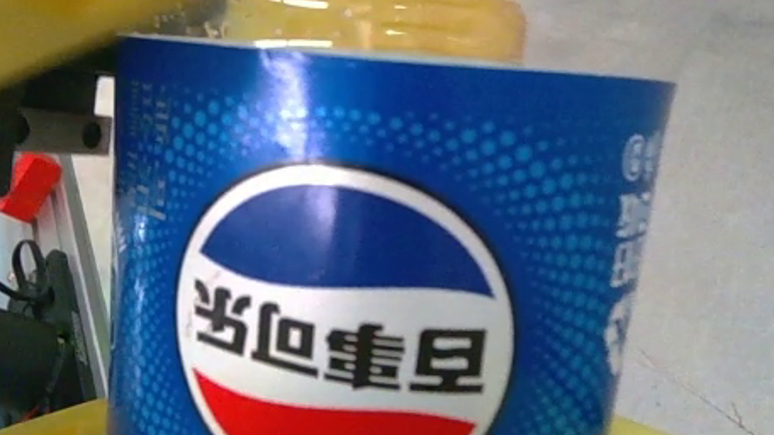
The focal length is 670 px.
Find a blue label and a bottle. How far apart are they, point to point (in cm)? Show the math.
Blue label: pixel (381, 255), depth ≈ 4.7 cm
Bottle: pixel (384, 186), depth ≈ 4.6 cm
Gap across the image ≈ 0.5 cm
Depth gap = 4.7 - 4.6 = 0.1 cm
Total distance = √(gap across the image² + depth gap²) = √(0.5² + 0.1²) = 0.5 cm
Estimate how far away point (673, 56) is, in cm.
28.1
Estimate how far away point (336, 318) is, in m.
0.049
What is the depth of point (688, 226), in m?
0.250
